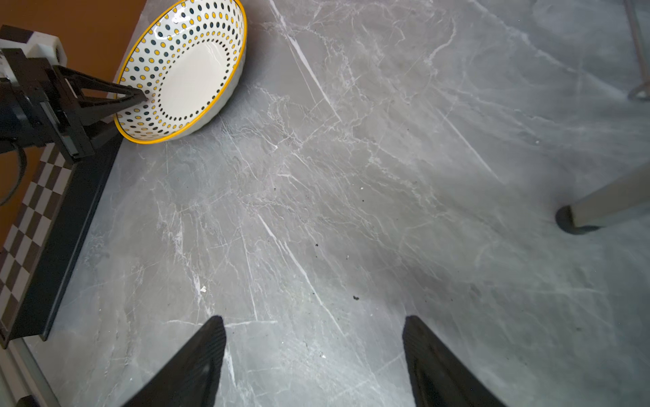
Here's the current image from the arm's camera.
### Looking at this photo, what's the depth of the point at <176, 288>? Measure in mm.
246 millimeters

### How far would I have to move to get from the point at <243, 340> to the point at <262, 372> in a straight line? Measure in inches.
1.2 inches

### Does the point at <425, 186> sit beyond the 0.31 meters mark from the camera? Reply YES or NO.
NO

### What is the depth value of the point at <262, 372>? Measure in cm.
18.5 centimeters

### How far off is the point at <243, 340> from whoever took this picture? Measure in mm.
199 millimeters

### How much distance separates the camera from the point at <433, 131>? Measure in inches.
6.8 inches

